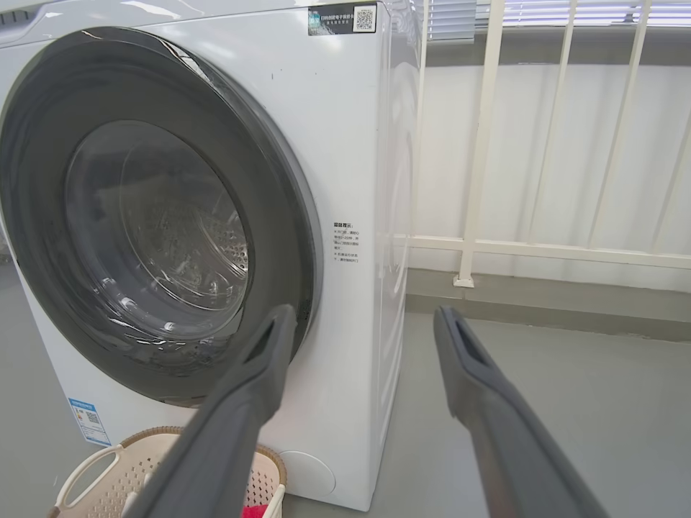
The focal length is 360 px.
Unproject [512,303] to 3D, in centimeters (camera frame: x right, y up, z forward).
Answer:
(54.6, -14.5, 113.8)

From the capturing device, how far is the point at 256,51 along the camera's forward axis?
354 mm

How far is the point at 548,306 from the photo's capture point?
43.60 inches

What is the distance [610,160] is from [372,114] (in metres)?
1.048

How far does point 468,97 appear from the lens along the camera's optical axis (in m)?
1.055

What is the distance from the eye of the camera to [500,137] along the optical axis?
3.626 ft

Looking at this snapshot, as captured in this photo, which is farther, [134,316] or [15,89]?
[134,316]

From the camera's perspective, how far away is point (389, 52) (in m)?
0.346

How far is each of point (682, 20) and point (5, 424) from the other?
1.945 meters

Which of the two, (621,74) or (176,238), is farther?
(621,74)

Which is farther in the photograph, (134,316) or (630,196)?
(630,196)

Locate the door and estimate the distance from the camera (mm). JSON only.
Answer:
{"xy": [28, 144], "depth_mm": 435}

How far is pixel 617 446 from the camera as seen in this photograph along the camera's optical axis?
0.685 meters

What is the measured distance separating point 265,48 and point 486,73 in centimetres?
85.3

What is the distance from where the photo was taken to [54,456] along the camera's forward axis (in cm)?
69.1

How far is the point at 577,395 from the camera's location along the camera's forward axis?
2.722 ft

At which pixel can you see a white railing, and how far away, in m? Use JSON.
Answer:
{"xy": [482, 144], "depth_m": 1.031}

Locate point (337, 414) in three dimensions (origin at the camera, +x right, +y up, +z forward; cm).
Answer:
(-1.0, -21.8, 49.1)

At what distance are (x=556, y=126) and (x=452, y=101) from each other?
321 mm
